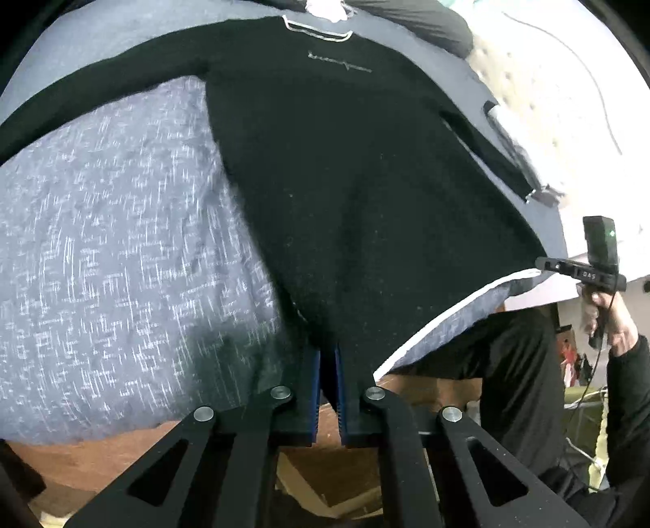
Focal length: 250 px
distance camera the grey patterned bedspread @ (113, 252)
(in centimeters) 14.4 cm
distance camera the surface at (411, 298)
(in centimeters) 19.8 cm
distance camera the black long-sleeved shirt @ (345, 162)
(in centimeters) 24.7 cm
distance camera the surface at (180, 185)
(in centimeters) 18.3 cm
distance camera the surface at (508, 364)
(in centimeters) 33.0 cm
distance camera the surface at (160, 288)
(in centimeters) 15.8 cm
